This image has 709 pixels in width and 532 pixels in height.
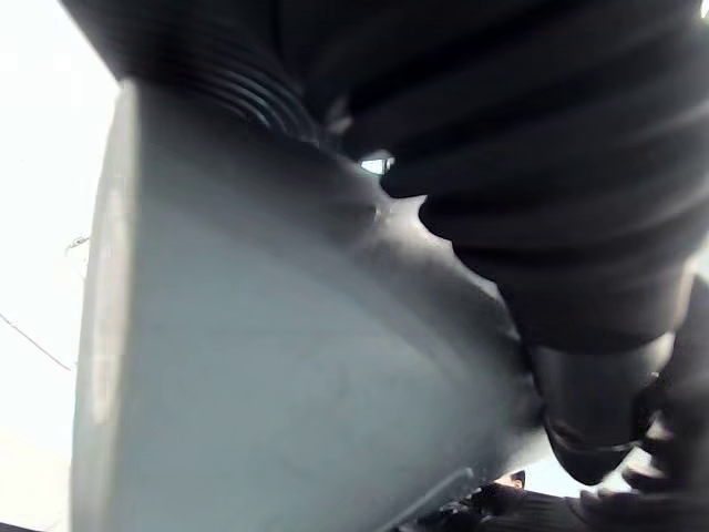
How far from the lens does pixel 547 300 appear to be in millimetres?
66

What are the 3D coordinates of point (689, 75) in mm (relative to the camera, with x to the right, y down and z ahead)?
(43, -26, 43)

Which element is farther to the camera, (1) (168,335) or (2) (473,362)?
(2) (473,362)

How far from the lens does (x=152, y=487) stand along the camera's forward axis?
4.7 cm

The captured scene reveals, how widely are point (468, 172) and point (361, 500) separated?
65mm

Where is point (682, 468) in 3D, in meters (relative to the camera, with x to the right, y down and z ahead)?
(0.074, 0.045, 0.077)

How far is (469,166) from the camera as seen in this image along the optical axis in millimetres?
55

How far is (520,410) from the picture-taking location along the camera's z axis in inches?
3.41

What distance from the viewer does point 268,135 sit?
65 millimetres

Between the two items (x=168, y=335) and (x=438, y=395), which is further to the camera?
(x=438, y=395)

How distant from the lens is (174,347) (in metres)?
0.049

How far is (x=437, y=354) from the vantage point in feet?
0.233

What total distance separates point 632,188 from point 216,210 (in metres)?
0.064

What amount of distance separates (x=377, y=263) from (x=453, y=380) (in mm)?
32

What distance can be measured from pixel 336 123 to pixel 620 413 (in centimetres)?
9.2

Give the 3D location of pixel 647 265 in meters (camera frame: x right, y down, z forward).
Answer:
(0.048, -0.002, 0.057)

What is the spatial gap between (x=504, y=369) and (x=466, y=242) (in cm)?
3.6

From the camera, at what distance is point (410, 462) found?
0.238 feet

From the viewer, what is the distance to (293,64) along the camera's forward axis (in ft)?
0.184
